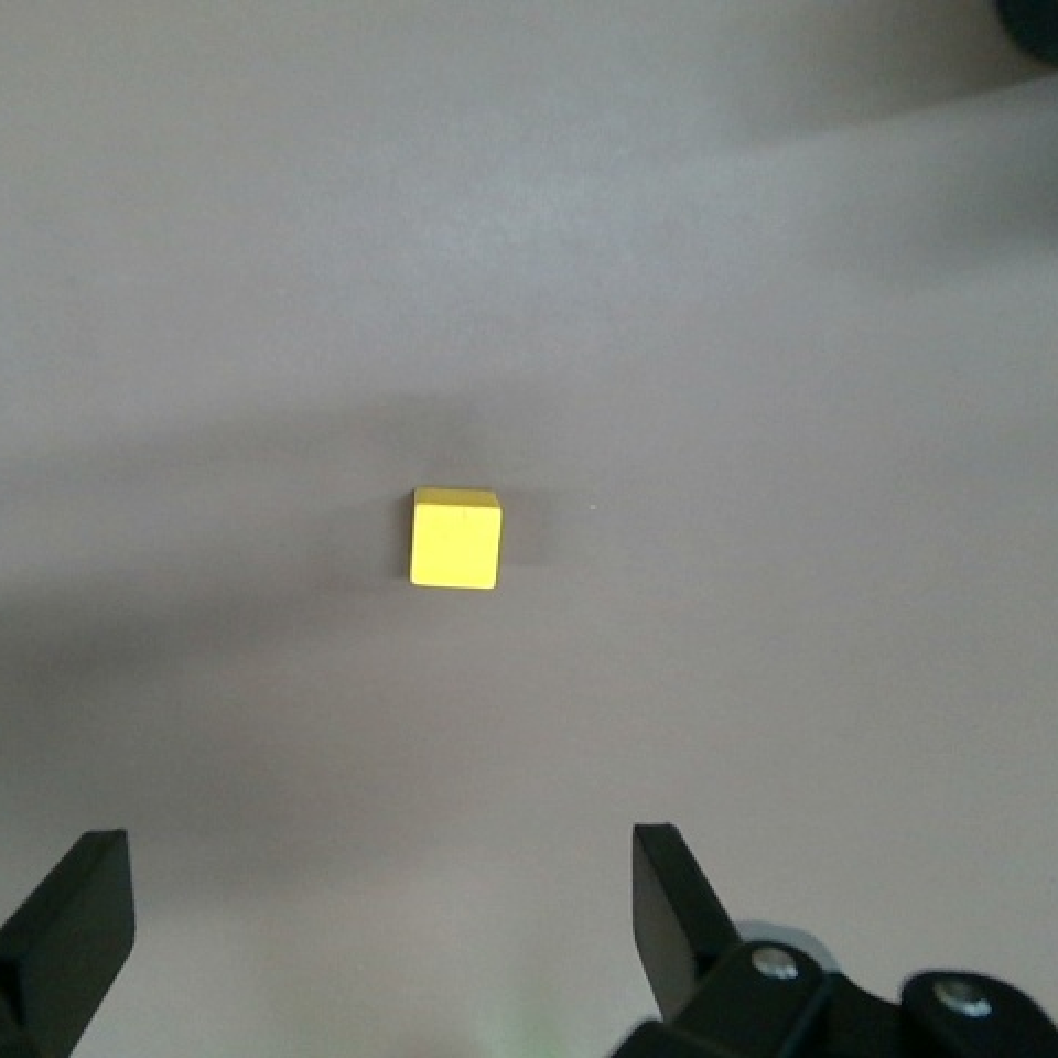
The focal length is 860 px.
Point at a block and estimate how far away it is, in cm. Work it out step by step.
Pixel: (452, 541)
Opposite edges: (453, 589), (458, 488)
Apparent size = √((458 − 453)² + (589 − 488)²) = 101 px
True size ≈ 6.1 cm
Distance from the camera = focal length × true size / apparent size = 860 × 6.1 / 101 = 51.9 cm
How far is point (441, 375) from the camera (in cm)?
51.7
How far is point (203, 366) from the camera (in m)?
0.51
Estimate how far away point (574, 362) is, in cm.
51.7
